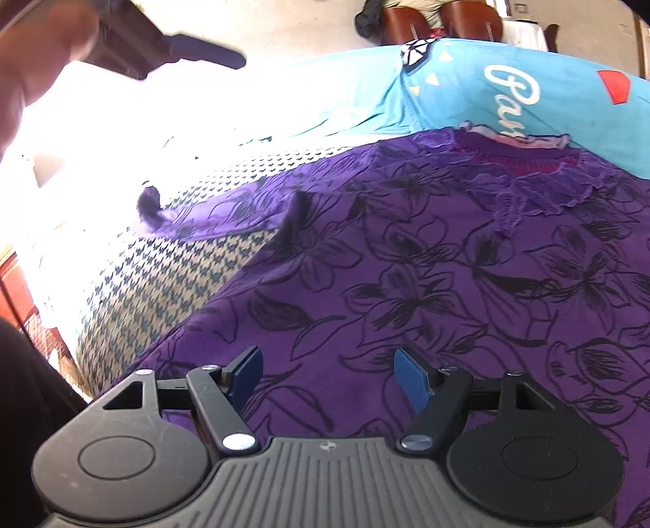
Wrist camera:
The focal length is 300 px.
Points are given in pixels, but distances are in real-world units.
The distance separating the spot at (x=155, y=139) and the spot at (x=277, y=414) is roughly 85.5 cm.
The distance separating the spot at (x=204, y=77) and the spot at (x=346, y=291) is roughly 128.2 cm.
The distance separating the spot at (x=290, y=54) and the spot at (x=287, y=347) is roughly 155.4 cm.
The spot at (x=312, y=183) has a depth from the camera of 36.0 cm.
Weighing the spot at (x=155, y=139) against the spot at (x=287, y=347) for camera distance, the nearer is the spot at (x=287, y=347).
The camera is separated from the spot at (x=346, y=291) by 23.1 cm.
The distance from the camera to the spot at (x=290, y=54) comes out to 119.5 cm.
